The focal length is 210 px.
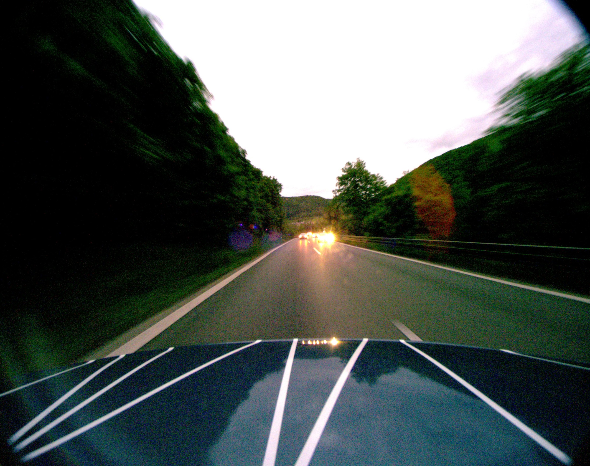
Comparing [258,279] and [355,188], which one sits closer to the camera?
[258,279]

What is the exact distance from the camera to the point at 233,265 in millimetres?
11219

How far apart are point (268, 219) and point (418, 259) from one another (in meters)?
41.9

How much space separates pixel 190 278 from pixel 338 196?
118 ft

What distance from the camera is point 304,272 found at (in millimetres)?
8873

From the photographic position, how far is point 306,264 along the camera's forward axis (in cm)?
1119

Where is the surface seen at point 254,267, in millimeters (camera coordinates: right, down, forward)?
(-2070, 1601, 10375)

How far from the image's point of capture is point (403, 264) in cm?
996

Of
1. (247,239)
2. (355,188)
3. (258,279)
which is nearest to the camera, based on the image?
(258,279)

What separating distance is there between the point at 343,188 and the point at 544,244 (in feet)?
97.2

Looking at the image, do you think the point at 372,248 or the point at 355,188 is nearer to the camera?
the point at 372,248

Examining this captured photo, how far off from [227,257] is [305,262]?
16.9ft

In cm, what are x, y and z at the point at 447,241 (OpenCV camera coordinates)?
(1384, 53, 1893)

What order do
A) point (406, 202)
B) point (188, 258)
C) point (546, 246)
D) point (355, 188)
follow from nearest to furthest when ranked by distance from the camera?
point (188, 258) < point (546, 246) < point (406, 202) < point (355, 188)

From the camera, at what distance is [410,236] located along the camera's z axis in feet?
70.2

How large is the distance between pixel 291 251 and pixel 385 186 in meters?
29.9

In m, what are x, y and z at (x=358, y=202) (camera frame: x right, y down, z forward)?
(11.38, -6.02, 37.83)

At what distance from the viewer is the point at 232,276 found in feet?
27.5

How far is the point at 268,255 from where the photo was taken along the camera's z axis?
630 inches

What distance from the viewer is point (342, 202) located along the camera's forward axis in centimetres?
4099

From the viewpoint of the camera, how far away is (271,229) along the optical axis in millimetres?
53025

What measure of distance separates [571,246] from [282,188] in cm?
5987

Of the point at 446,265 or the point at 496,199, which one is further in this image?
the point at 496,199
